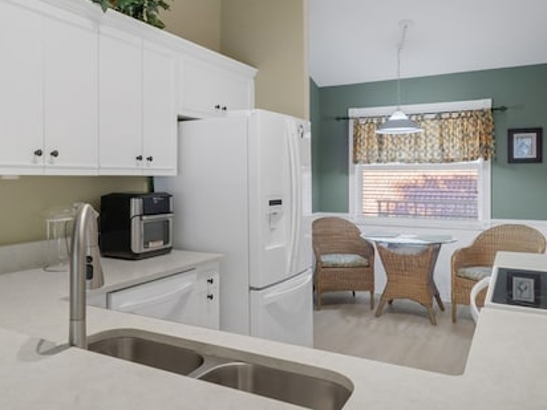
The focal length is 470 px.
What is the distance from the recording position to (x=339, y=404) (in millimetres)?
1068

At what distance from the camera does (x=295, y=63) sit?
11.6 feet

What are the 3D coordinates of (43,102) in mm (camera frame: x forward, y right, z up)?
(2040, -1041, 462)

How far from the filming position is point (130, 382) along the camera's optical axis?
69cm

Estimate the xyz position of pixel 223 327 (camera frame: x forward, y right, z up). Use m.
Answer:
(2.86, -0.31, -0.75)

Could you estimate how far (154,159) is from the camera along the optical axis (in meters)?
2.70

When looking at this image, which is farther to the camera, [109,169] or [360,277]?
[360,277]

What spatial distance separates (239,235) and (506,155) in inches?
137

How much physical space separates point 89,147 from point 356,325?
2916 millimetres

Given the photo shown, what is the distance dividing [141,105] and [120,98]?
0.53 feet

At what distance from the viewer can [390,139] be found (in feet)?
17.6

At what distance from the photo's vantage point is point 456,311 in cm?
438

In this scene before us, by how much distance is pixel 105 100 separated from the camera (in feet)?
7.78

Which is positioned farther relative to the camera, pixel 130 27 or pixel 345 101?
pixel 345 101

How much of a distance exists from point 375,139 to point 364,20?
5.33 ft

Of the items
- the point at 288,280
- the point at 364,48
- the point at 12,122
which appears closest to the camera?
the point at 12,122

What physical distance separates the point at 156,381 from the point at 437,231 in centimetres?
485

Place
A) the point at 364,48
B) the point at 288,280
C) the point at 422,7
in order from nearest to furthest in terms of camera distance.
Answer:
the point at 288,280 < the point at 422,7 < the point at 364,48

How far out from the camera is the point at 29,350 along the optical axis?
82 centimetres

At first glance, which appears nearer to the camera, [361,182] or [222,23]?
[222,23]

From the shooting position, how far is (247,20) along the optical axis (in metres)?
3.74

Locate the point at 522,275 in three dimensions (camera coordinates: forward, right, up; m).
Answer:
(2.10, 1.08, -0.31)

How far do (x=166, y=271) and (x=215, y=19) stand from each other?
2412 mm
